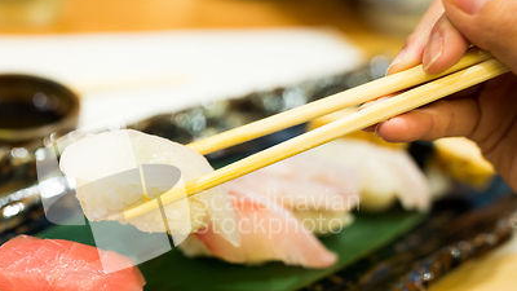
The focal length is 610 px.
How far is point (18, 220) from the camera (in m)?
0.285
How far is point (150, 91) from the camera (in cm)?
45.2
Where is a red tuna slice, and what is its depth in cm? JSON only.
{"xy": [63, 276], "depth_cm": 23.3}
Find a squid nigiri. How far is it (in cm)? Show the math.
Pixel: (144, 180)
Edges: (62, 154), (233, 214)
Span in pixels = sqrt((233 - 62)**2 + (214 - 154)**2) = 181 px
Real span ~ 6.9 cm
Distance from the camera = focal length * real span / span in pixels = 610 * 6.9 / 181 = 23.3 cm
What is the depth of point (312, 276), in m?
0.288
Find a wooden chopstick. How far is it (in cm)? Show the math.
Pixel: (331, 131)
Edges: (124, 216), (504, 66)
Span in pixels = sqrt((504 - 124)**2 + (216 - 66)**2) = 409 px
Real span ~ 15.9 cm
Distance from the camera = focal length * real span / span in pixels = 610 * 15.9 / 409 = 23.7 cm
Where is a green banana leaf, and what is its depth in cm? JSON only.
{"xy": [219, 286], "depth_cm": 27.6}
